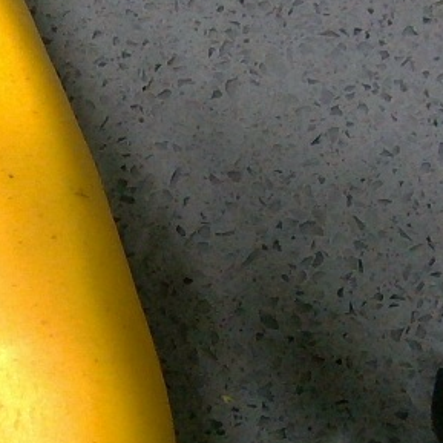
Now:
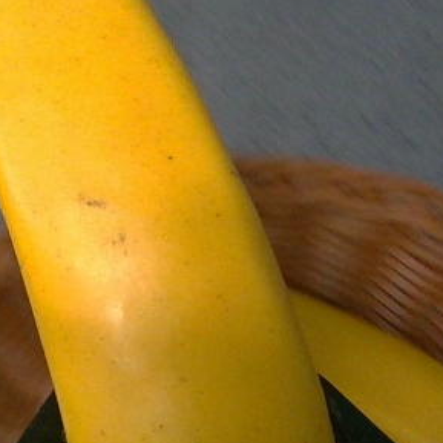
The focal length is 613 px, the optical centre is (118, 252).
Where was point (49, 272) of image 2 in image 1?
moved
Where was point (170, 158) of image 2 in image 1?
moved
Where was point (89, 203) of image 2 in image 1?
moved
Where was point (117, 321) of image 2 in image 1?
moved
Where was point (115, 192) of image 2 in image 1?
moved
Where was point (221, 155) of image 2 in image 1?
moved
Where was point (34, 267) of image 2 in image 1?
moved
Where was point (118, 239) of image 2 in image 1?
moved
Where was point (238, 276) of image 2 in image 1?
moved
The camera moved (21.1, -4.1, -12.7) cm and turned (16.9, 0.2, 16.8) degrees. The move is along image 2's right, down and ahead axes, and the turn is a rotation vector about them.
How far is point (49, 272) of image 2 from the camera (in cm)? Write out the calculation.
Same point in image 1: it moved, so can't triangulate
Depth by eye ≈ 7.5 cm
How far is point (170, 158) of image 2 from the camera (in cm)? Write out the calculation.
Same point in image 1: it moved, so can't triangulate
Depth by eye ≈ 7.5 cm
